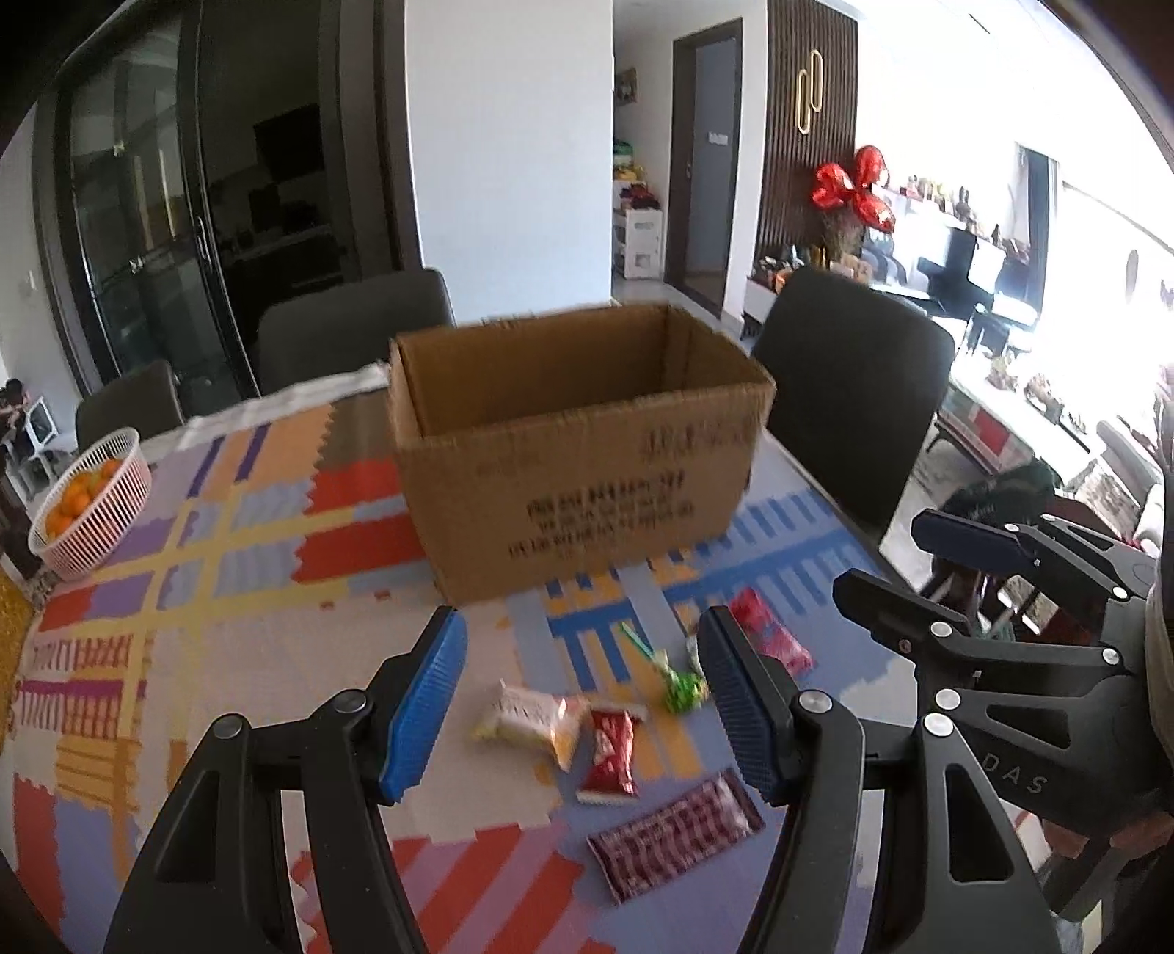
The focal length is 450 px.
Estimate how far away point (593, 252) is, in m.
1.299
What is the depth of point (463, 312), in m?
1.310
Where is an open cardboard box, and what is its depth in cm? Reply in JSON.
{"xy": [580, 455], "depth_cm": 24.8}
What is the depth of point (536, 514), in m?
0.269
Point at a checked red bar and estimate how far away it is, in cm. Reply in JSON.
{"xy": [675, 834], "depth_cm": 19.3}
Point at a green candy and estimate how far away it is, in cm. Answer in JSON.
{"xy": [683, 686], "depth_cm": 24.9}
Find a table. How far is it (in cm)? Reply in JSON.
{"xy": [355, 422], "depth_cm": 50.7}
